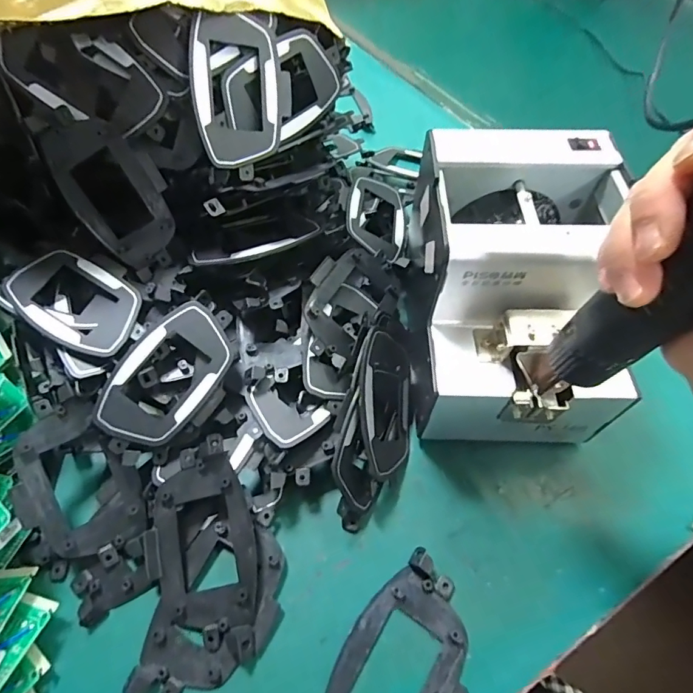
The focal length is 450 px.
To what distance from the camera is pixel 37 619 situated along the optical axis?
0.864ft

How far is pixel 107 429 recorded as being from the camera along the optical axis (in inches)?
11.58

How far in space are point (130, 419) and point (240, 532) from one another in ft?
0.344

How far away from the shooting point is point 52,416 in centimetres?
29.9

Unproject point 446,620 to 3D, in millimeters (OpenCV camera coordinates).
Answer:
(61, 168, 281)

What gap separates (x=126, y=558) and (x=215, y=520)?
0.200 ft

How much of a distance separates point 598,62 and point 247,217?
0.642 metres

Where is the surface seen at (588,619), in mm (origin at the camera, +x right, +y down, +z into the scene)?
(149, 169, 286)

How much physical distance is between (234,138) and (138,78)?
0.071m

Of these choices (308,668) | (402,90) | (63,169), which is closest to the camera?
(308,668)

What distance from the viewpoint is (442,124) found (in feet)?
1.908

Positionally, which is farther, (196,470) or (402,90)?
(402,90)

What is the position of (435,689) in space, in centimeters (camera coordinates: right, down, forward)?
(5.1, 19.8, 26.5)

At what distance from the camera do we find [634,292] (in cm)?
17.1

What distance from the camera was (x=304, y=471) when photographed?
30.7cm

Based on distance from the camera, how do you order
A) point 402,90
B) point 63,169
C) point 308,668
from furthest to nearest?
point 402,90
point 63,169
point 308,668

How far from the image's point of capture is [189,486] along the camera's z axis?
29.7 centimetres

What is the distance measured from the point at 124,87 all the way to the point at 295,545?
0.332m

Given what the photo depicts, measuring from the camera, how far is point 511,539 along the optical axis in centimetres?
31.2

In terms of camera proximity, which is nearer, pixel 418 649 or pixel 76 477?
pixel 418 649

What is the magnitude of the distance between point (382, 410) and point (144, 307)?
7.48 inches

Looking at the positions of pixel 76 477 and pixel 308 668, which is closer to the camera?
pixel 308 668

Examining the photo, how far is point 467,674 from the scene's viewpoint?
0.268 metres
